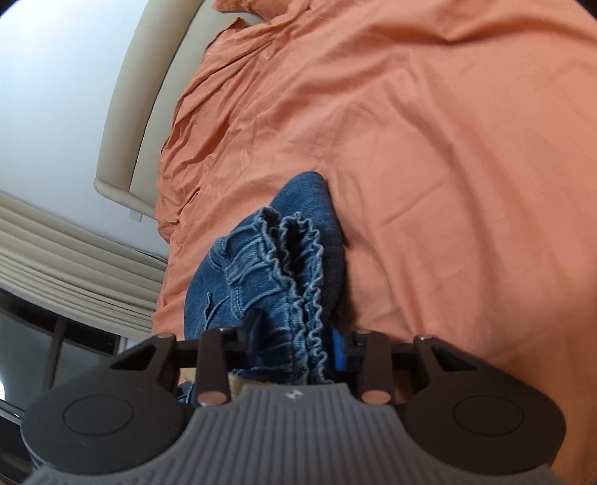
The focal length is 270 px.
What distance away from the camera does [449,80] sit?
111 millimetres

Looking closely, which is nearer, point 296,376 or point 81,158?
point 296,376

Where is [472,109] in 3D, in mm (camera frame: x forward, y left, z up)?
(96, -80, 65)

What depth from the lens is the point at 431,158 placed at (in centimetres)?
11.5

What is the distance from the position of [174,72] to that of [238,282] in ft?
3.951

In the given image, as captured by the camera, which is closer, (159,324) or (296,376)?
(296,376)

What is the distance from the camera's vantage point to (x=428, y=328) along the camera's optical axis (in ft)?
0.314

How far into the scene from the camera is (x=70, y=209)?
151.5 cm

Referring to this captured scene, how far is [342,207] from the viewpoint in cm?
16.5

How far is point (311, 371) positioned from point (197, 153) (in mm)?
847

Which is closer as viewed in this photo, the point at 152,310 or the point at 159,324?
the point at 159,324

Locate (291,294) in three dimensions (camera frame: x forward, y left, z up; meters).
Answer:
(0.125, 0.002, -0.019)

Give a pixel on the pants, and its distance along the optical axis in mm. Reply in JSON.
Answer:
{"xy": [261, 269], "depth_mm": 140}

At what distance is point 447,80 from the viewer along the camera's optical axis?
0.368 feet

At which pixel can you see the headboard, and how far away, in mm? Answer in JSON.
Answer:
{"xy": [149, 93], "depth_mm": 992}

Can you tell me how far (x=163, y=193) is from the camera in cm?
103.9

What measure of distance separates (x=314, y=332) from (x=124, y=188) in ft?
5.421

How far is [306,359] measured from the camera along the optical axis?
4.37 inches

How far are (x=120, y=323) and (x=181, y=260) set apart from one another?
3.774 ft
